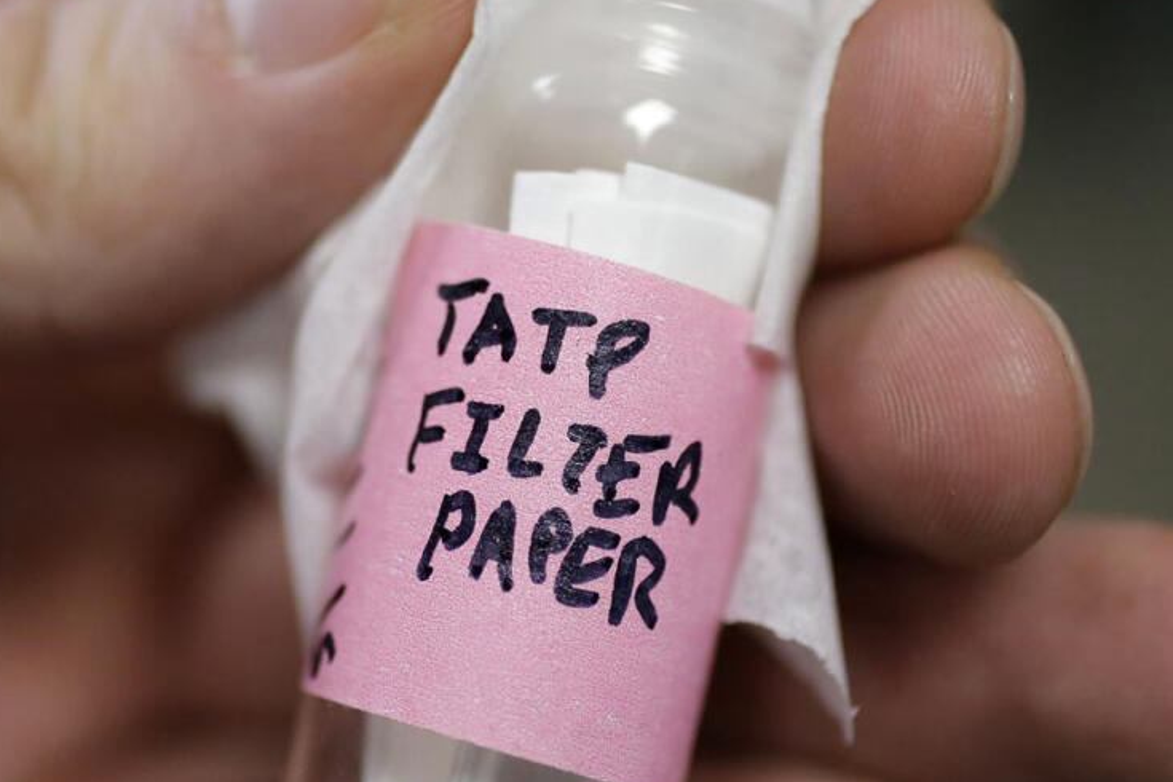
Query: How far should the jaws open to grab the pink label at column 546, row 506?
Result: 0.9 inches
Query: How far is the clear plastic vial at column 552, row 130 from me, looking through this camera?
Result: 3.9 inches
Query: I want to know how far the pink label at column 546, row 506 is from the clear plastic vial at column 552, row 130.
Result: 0.7 inches
